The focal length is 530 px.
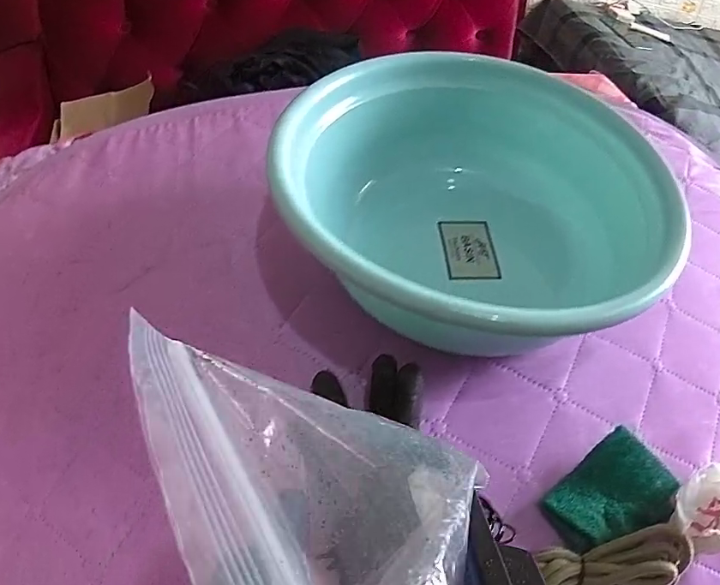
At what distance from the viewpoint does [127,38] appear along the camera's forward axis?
3.141 ft

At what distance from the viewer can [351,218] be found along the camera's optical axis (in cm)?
38.0

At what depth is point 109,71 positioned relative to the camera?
979 mm

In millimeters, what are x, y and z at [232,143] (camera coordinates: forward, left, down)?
(460, 115, -138)

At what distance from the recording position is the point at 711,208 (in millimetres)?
429

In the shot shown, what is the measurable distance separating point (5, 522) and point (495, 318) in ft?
0.989

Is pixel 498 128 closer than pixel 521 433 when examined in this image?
No

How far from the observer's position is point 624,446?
0.272 m

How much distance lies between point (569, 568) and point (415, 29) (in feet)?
3.883

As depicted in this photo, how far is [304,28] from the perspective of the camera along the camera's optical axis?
1.022m

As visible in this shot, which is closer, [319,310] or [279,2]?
[319,310]

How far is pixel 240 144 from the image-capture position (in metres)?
0.460

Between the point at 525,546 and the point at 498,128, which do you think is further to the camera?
the point at 498,128

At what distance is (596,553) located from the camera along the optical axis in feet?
0.756

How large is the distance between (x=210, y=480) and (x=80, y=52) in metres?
1.176

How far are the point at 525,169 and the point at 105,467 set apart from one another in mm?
379

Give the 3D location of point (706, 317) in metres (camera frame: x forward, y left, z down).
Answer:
(0.351, -0.272, 0.010)

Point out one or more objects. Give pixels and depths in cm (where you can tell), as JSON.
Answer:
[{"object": "clear zip-top bag", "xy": [314, 524]}, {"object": "teal basin", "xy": [639, 197], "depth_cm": 33.1}, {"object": "purple quilted cover", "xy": [57, 396], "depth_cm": 29.8}, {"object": "coiled beige cord", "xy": [618, 563]}]
